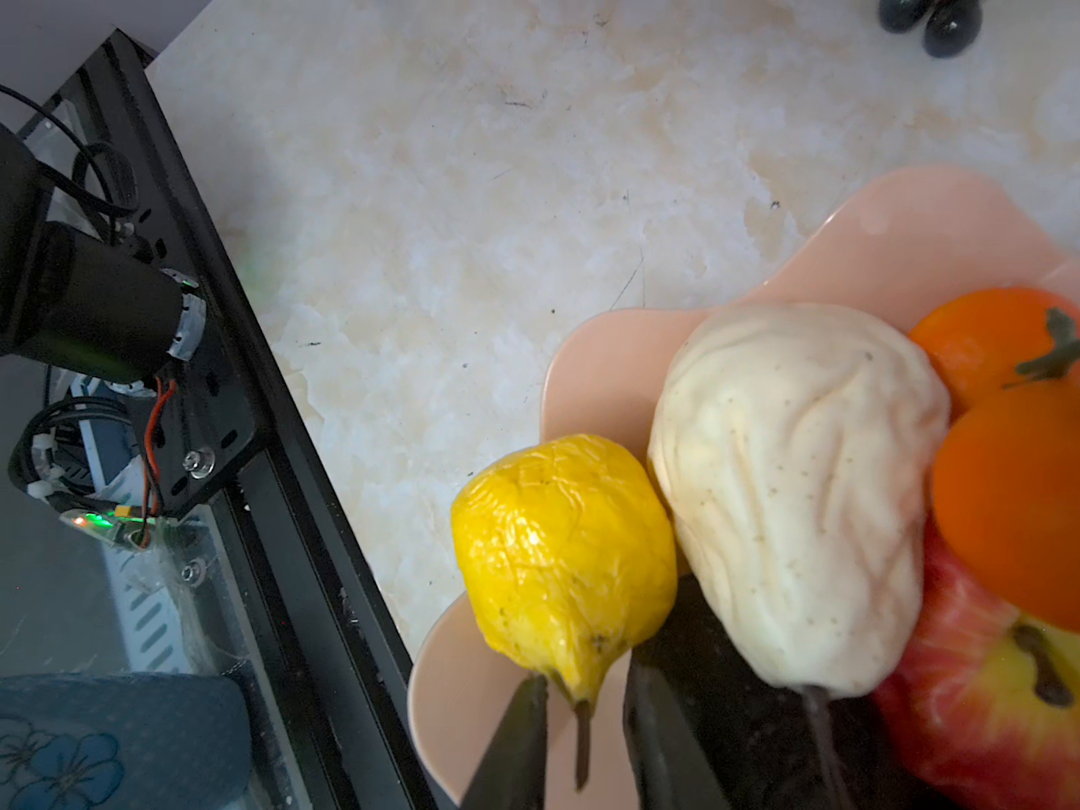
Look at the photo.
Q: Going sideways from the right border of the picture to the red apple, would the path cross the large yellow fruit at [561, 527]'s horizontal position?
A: no
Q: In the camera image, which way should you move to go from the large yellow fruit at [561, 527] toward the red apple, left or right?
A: right
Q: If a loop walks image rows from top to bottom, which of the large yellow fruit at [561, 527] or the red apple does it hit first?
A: the large yellow fruit
